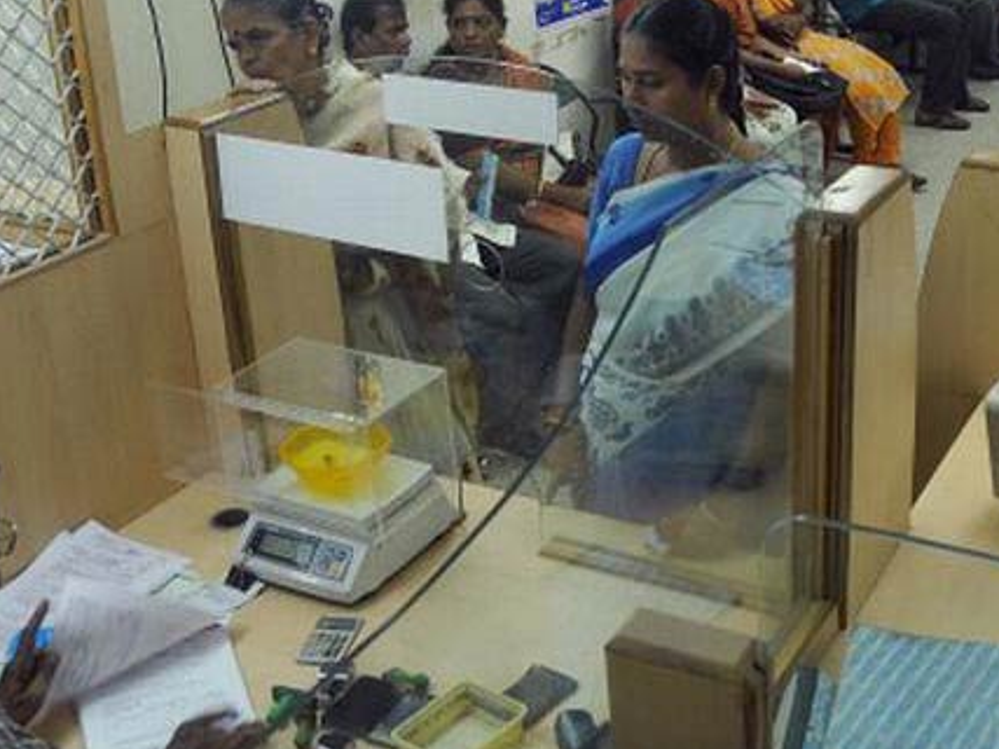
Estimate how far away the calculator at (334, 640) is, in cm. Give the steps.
Edges: (345, 614), (313, 667)
True span ≈ 8.1 cm
Apparent span = √((345 - 313)² + (667 - 614)²) = 62 px
Focal length ≈ 1520 px
Depth = focal length × true span / apparent span = 1520 × 8.1 / 62 = 198.6 cm
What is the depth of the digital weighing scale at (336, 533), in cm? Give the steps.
Edges: (242, 535), (463, 515)
True span ≈ 31.4 cm
Apparent span = √((463 - 242)² + (535 - 515)²) = 222 px
Depth = focal length × true span / apparent span = 1520 × 31.4 / 222 = 215.0 cm
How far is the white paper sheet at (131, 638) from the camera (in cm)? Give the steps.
Edges: (50, 706), (215, 615)
True span ≈ 23.9 cm
Apparent span = √((215 - 50)² + (706 - 615)²) = 188 px
Depth = focal length × true span / apparent span = 1520 × 23.9 / 188 = 193.2 cm
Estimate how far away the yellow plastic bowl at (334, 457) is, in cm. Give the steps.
Edges: (279, 450), (390, 450)
True span ≈ 15.9 cm
Apparent span = 390 - 279 = 111 px
Depth = focal length × true span / apparent span = 1520 × 15.9 / 111 = 217.7 cm
